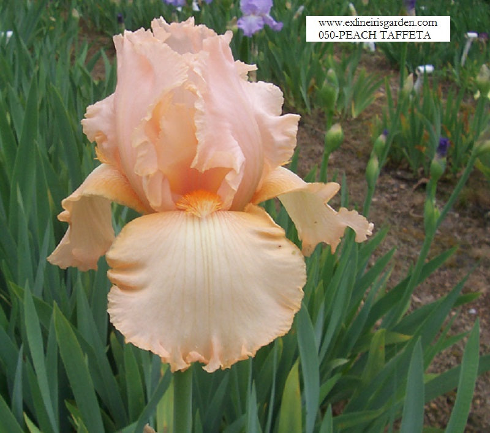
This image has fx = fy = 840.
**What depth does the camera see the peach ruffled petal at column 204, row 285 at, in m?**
0.335 m

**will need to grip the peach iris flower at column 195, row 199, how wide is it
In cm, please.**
15.1 cm

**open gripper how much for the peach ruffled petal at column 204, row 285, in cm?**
7.9 cm

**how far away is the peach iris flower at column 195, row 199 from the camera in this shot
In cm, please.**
36.4 cm

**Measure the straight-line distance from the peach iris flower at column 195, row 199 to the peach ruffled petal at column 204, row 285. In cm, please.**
4.6 cm

